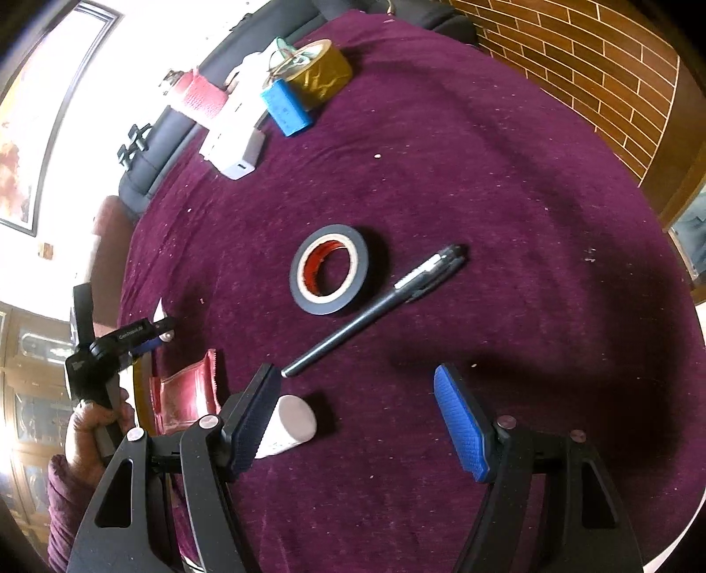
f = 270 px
(1) The white stubby cylinder at (287, 425) and the black tape roll at (328, 269): how much farther off is the second one (centimeters)?
Solution: 4.4
(2) The blue box at (287, 110) and the white charger at (238, 149): how much farther off is the second one (centimeters)?
Solution: 4.2
(3) The black pen at (375, 308) and the gold tape roll at (318, 74): how much farther off is the second one (centimeters)?
Solution: 5.7
(4) distance the black pen at (375, 308) and the white charger at (238, 149)
Use centimeters.
Solution: 26.5
(5) Checking: how far is the blue box at (287, 110) from the gold tape roll at (318, 74) (centimeters)?
Solution: 5.5
(6) Measure the black tape roll at (328, 269) to the red pouch at (185, 396), straight line. Use centimeters.
Solution: 19.9
(7) Need depth of the spot at pixel (213, 90) from the camera. Use centimeters.
Solution: 33.6
